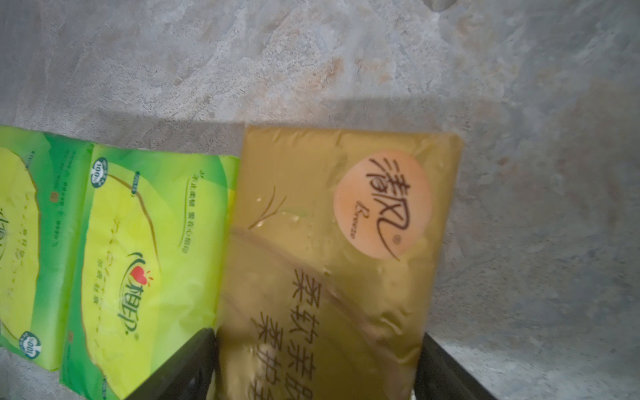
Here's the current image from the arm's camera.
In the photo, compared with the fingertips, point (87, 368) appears lower.
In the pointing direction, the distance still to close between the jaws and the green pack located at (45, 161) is 2.9 in.
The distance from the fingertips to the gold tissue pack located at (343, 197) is 2.3 in.
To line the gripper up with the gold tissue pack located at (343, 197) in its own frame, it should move 0.4 in right and 2.3 in up.
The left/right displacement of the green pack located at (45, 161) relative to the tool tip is 6.6 in left.
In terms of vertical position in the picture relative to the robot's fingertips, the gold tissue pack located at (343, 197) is further up.
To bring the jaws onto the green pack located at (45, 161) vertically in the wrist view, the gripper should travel 2.0 in up.
